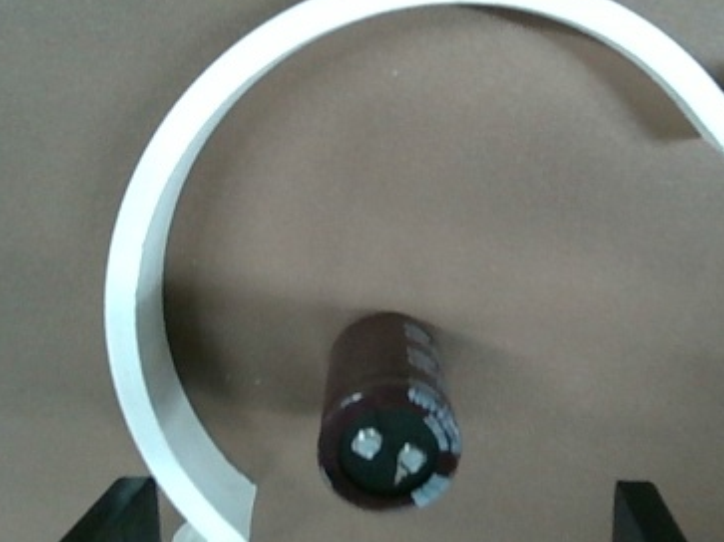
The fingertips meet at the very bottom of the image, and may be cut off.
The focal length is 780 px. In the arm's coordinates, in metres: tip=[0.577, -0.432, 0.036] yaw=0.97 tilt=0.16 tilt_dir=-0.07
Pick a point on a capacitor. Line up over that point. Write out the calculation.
Capacitor: at (385, 413)
Spot straight below the gripper: (382, 428)
Gap right in the image ≈ 0.001 m
Gap up in the image ≈ 0.027 m
Image right, in the arm's axes = (cos(yaw), sin(yaw)) = (cos(0.97), sin(0.97)) = (0.565, 0.825)
Image up, in the arm's axes = (-sin(yaw), cos(yaw)) = (-0.825, 0.565)
Move = gap right × image right + gap up × image up = 0.001 × (0.565, 0.825) + 0.027 × (-0.825, 0.565) = (-0.022, 0.016) m
Goal = tip + move = (0.577, -0.432) + (-0.022, 0.016) = (0.555, -0.416) m
Distance to move = √((-0.022)² + 0.016²) = 0.027 m
Lined up before the move (within 0.02 m)? 0.027 ≥ 0.02, so no
